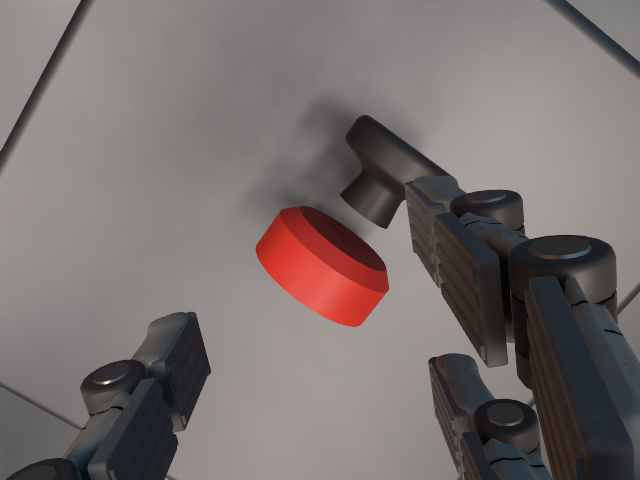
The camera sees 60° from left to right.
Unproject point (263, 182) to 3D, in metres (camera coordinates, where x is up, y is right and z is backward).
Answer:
(0.027, -0.027, -0.260)

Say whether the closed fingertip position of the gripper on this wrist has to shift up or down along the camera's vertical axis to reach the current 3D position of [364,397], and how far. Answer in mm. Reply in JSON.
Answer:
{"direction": "down", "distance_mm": 54}

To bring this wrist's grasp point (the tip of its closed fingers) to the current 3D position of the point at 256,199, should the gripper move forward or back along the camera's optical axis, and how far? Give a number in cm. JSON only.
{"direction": "forward", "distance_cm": 11.9}

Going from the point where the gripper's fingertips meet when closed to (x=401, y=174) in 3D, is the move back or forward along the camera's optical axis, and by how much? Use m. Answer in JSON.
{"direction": "forward", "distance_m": 0.054}

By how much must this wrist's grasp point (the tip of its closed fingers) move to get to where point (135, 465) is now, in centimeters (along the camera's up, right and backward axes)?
(-1.4, -3.3, 3.6)

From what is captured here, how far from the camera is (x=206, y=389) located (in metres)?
0.293

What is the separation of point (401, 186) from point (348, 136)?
0.098 ft

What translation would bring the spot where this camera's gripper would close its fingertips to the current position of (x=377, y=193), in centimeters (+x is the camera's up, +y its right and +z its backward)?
(4.8, 2.5, -7.0)

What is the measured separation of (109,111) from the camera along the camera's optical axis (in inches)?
9.88

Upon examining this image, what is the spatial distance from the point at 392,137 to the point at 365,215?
33 millimetres

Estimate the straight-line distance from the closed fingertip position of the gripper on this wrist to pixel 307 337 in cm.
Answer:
14.1

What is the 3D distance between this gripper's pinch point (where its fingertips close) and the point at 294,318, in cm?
13.8

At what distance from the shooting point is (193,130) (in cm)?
25.3

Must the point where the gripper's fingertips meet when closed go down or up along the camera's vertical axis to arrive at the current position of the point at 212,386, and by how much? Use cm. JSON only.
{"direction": "down", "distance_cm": 4.7}

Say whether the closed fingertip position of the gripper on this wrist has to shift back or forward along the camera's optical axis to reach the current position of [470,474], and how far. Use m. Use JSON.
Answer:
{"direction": "back", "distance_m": 0.018}

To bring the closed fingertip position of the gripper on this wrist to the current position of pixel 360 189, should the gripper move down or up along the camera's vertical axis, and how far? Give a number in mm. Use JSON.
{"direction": "up", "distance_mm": 50}

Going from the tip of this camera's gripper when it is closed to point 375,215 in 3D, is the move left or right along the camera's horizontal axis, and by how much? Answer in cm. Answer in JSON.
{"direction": "right", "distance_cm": 2.4}

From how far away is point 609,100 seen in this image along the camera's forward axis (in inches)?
9.82

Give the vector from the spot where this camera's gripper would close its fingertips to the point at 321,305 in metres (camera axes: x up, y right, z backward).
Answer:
(0.005, 0.003, -0.065)

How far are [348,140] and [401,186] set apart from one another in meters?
0.028
